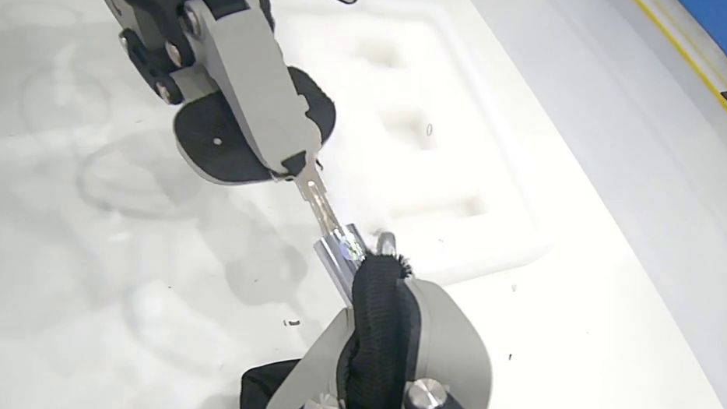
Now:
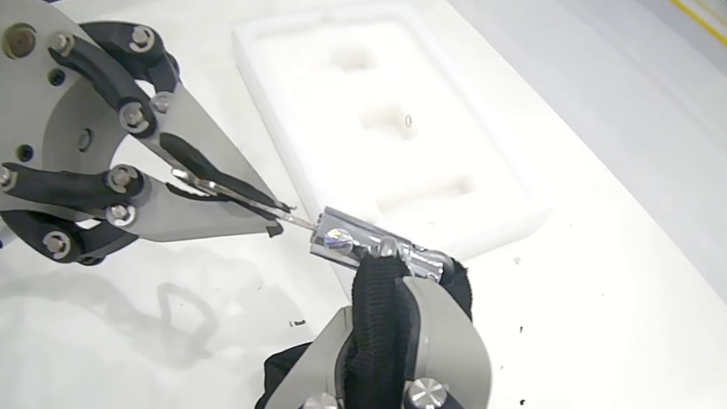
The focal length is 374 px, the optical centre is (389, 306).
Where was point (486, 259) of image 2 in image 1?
[484, 282]
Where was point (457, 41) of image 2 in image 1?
[482, 54]
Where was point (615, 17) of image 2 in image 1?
[620, 52]
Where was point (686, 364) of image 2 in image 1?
[653, 408]
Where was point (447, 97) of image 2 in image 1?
[470, 113]
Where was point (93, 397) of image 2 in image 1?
[62, 377]
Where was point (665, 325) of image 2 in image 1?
[640, 368]
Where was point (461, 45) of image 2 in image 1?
[486, 59]
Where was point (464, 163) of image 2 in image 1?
[479, 183]
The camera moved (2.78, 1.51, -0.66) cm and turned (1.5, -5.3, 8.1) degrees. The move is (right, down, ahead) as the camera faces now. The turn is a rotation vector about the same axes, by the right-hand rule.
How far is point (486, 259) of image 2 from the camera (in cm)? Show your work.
Match in image 1: (484, 282)
Lens distortion: small
Without the rotation = (484, 282) rotated by (-1.5, 5.3, -8.1) degrees = (518, 275)
Disparity in x = 518 - 486 = 32 px
Pixels from centre = 518 - 389 = 129 px
Depth = (focal length * move right - pixels from centre * move ahead) / disparity = (374 * 2.78 - 129 * (-0.66)) / 32 = (1039.72 - (-85.14)) / 32 = 1124.86 / 32 = 35.2 cm
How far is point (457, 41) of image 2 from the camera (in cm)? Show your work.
Match in image 1: (482, 54)
Lens distortion: too large to triangulate
Depth by eye ~ 45.8 cm
